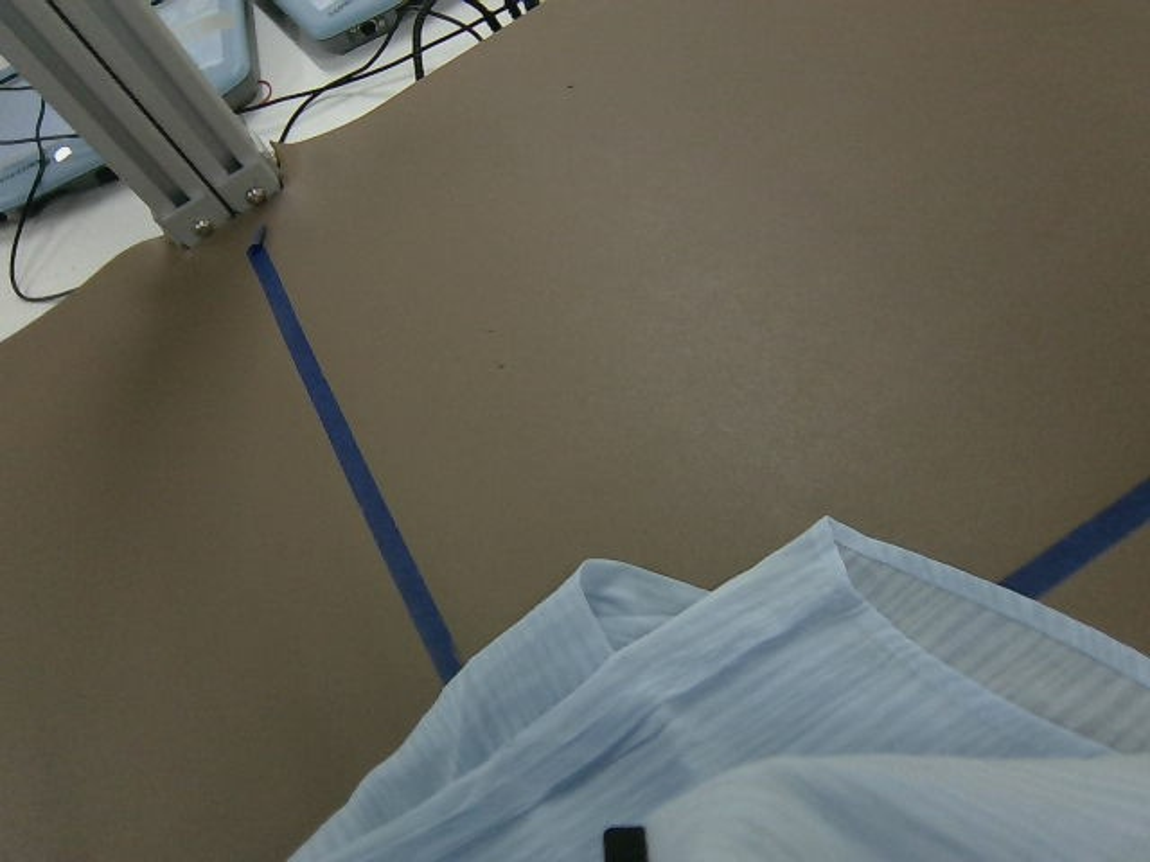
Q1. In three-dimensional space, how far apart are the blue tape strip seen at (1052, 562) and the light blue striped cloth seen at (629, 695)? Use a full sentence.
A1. Measured in 3D, the distance from the blue tape strip seen at (1052, 562) to the light blue striped cloth seen at (629, 695) is 13.5 cm.

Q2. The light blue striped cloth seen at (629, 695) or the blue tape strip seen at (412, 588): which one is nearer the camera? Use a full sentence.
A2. The nearer to the camera, of the light blue striped cloth seen at (629, 695) and the blue tape strip seen at (412, 588), is the light blue striped cloth.

